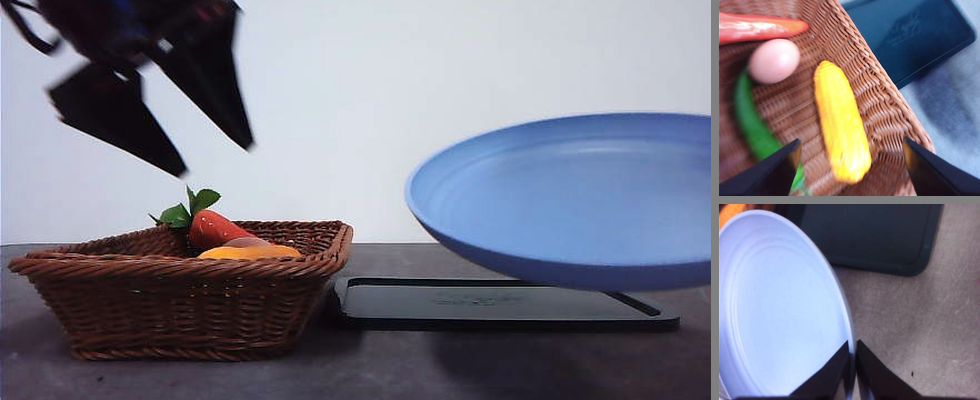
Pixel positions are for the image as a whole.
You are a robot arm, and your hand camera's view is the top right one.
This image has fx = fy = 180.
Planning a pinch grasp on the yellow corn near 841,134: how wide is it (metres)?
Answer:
The physical width of the yellow corn near 841,134 comes out to 0.046 metres.
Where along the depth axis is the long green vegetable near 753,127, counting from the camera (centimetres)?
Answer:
The distance between the lens and the long green vegetable near 753,127 is 19.2 centimetres.
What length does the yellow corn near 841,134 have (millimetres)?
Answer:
Along its longest axis, the yellow corn near 841,134 measures 145 millimetres.
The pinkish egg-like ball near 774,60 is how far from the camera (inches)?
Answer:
The depth of the pinkish egg-like ball near 774,60 is 8.3 inches.
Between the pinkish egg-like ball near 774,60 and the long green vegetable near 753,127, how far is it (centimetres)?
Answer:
The estimated distance from the pinkish egg-like ball near 774,60 to the long green vegetable near 753,127 is 7.6 centimetres.
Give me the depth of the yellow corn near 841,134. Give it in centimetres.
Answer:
In camera coordinates, the yellow corn near 841,134 has a depth of 19.4 centimetres.
